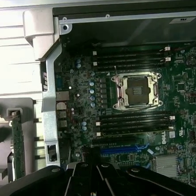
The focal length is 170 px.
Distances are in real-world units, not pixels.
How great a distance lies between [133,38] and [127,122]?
0.527 feet

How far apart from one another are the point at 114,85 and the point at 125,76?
0.027 m

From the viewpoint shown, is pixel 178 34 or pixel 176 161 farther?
pixel 176 161

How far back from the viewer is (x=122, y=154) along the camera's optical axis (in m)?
0.360

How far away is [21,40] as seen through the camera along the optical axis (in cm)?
35.4

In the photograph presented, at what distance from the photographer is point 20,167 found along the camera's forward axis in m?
0.305

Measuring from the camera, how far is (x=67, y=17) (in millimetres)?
199

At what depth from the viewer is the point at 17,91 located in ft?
1.163

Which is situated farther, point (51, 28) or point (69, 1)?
point (69, 1)

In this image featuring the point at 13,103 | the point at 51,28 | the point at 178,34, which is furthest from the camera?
the point at 13,103

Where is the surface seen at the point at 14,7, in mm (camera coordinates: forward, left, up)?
(351, 174, 190)

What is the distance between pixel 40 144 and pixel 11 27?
25.5 cm

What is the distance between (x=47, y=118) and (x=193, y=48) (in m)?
0.335

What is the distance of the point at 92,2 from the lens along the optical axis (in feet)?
1.204

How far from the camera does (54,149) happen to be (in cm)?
19.9

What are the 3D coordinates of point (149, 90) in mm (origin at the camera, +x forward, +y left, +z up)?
(362, -103, 16)

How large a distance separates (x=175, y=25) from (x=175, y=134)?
0.706 ft

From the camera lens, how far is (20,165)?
30.6 cm

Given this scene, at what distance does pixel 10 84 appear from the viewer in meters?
0.353

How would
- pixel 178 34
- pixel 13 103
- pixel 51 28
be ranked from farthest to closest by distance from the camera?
pixel 13 103
pixel 178 34
pixel 51 28

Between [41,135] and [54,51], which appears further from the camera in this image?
[41,135]

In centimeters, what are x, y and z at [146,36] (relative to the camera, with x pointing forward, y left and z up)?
(31.3, -8.3, 10.7)

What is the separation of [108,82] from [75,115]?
9.2 centimetres
